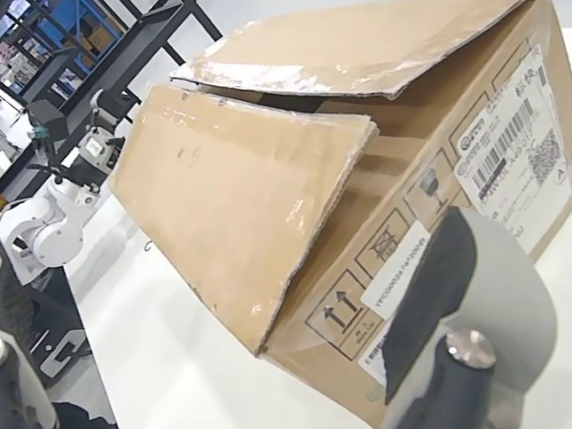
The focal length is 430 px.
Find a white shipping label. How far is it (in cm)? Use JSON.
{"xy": [384, 295], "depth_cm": 23.0}
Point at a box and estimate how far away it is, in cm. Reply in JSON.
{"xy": [297, 165], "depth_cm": 22.2}
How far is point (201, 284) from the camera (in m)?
0.252
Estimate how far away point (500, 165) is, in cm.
24.5
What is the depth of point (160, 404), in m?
0.432
